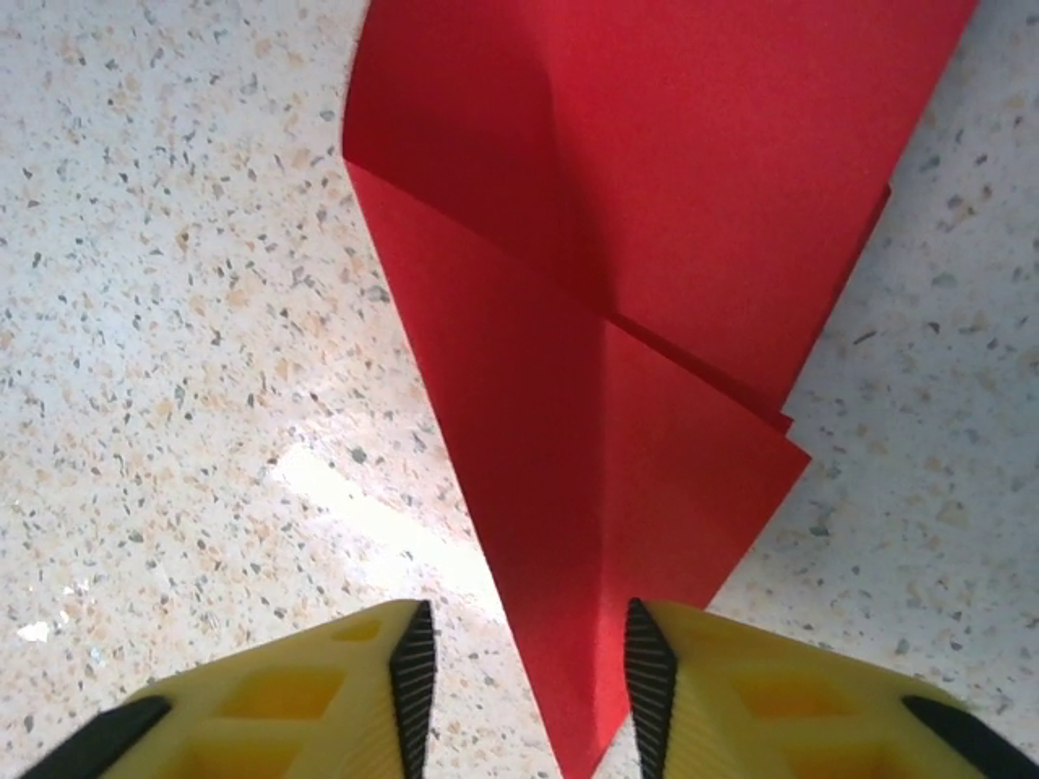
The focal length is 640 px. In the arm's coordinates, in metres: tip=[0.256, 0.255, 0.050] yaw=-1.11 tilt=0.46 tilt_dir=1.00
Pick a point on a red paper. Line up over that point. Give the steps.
Red paper: pixel (619, 195)
Where the gripper would land: (574, 558)
Offset right in the image ~ 0.009 m
Offset up in the image ~ 0.069 m
Image right, in the arm's axes = (cos(yaw), sin(yaw)) = (cos(-1.11), sin(-1.11)) = (0.445, -0.896)
Image up, in the arm's axes = (-sin(yaw), cos(yaw)) = (0.896, 0.445)
Move = offset right * image right + offset up * image up = 0.009 * (0.445, -0.896) + 0.069 * (0.896, 0.445) = (0.066, 0.023) m
Goal = tip + move = (0.256, 0.255) + (0.066, 0.023) = (0.322, 0.278) m
Length of the move = sqrt(0.066**2 + 0.023**2) = 0.070 m
Already lined up (within 0.02 m)? 0.070 >= 0.02, so no
